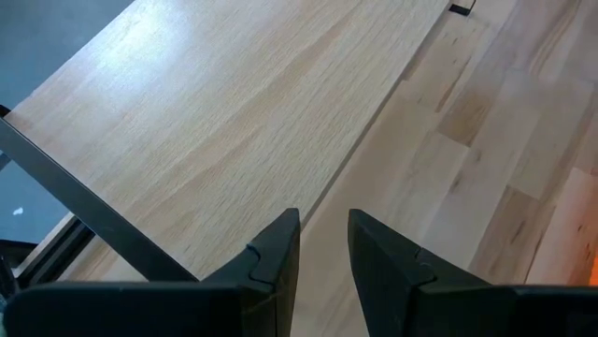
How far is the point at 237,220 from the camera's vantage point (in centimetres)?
15.2

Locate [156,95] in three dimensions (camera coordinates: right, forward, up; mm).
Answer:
(-88, 182, 46)

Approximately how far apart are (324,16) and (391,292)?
0.186 m

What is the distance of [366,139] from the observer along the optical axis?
323 mm

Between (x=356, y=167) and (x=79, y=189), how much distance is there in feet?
0.761

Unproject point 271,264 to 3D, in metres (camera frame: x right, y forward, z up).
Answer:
(-0.006, 0.065, -0.020)

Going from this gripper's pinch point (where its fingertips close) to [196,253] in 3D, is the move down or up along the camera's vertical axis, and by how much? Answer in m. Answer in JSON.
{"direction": "down", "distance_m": 0.021}

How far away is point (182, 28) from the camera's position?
200 millimetres

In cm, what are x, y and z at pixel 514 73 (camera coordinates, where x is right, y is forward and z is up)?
(23.9, 33.5, 11.0)

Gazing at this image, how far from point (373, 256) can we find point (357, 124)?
101mm

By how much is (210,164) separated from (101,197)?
0.062 m

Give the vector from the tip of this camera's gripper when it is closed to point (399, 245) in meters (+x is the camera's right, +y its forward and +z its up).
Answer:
(0.014, -0.034, 0.001)

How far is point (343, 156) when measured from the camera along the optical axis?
0.528ft

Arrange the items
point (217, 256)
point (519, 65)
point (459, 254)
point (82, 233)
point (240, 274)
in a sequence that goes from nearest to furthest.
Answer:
point (240, 274)
point (217, 256)
point (459, 254)
point (82, 233)
point (519, 65)

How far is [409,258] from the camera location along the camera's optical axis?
69 mm

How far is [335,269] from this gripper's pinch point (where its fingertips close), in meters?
0.181

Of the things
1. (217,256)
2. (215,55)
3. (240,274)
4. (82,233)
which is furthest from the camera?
(82,233)

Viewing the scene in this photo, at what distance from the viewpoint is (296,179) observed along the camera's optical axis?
15.8 cm

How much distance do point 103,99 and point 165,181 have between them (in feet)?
0.242

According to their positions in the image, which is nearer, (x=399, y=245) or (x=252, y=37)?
(x=399, y=245)

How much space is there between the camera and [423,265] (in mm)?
66

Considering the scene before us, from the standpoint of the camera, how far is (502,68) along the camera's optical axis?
0.339 meters

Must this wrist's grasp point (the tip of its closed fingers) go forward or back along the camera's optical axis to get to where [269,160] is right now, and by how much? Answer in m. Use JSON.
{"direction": "forward", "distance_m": 0.053}

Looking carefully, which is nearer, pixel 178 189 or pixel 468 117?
pixel 178 189

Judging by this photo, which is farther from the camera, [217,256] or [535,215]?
[535,215]

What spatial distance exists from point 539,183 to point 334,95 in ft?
0.794

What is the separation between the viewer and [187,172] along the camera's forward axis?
6.45 inches
